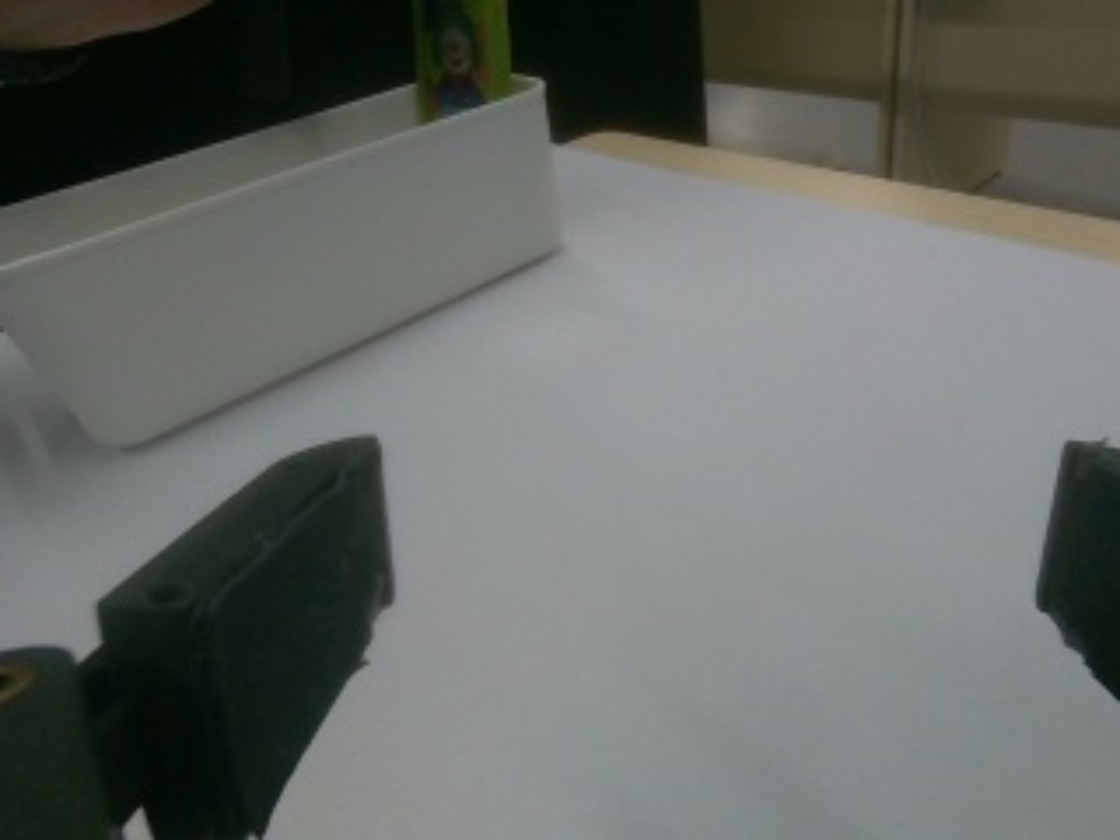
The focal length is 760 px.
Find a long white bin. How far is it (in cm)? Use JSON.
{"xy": [187, 274], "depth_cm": 32.4}
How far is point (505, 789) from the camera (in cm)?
19.6
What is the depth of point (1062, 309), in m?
0.339
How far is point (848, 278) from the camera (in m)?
0.390
